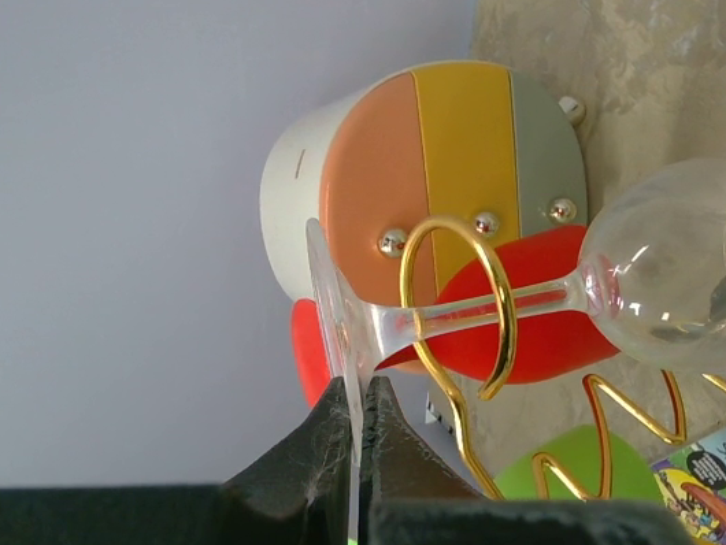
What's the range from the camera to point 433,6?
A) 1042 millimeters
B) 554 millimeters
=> B
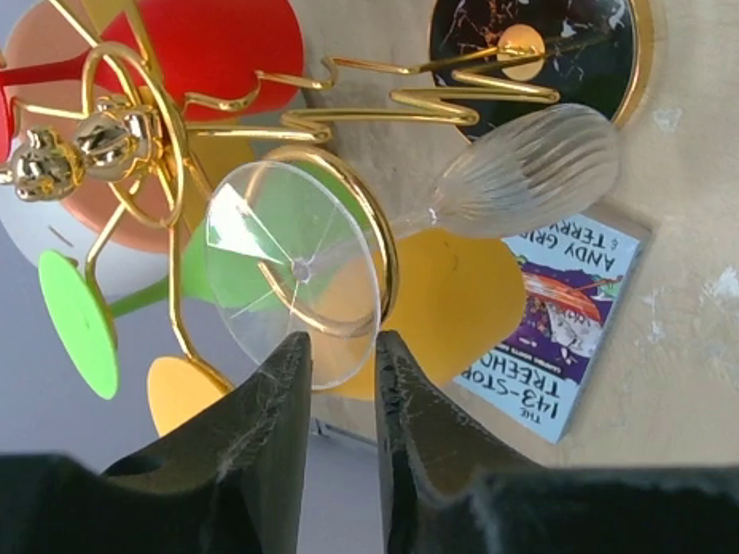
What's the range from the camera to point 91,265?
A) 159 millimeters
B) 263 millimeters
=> B
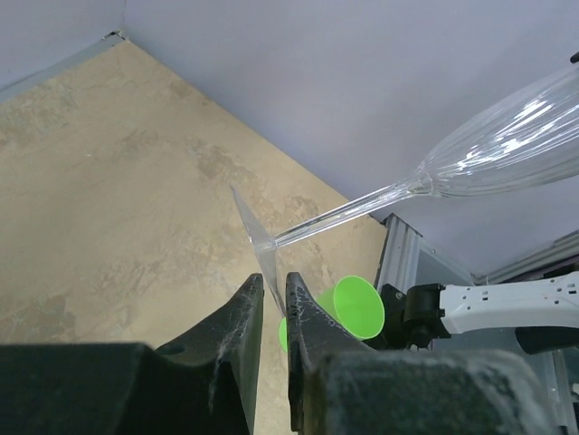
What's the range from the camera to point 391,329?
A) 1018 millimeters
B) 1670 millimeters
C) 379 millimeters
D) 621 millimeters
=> D
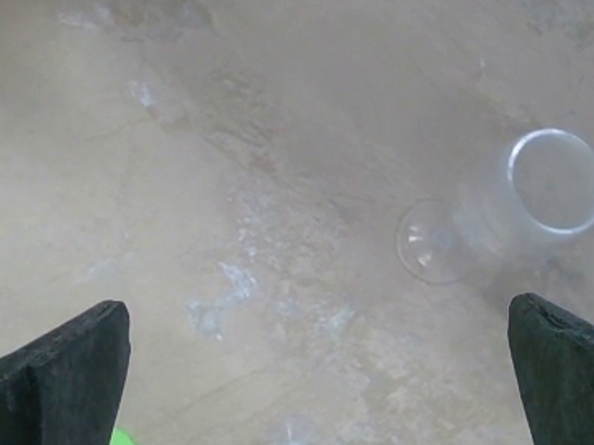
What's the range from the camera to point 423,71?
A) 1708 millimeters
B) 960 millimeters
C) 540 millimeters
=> C
